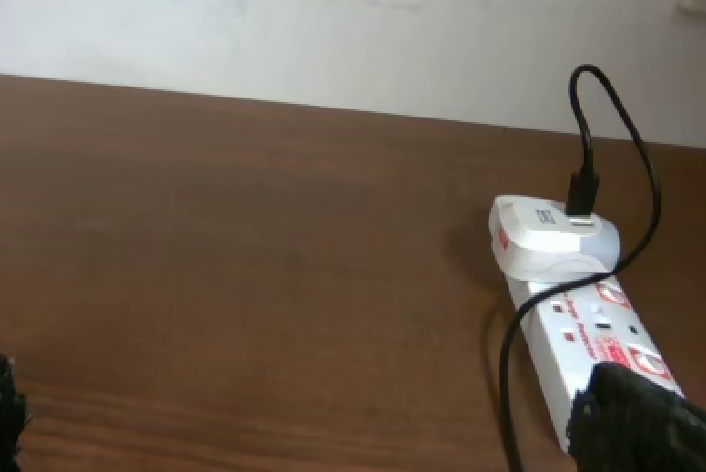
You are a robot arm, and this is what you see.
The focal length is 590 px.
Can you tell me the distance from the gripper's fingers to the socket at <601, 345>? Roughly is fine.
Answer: 28 centimeters
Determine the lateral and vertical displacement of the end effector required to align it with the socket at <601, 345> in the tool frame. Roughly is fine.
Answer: 16 centimeters to the right, then 15 centimeters down
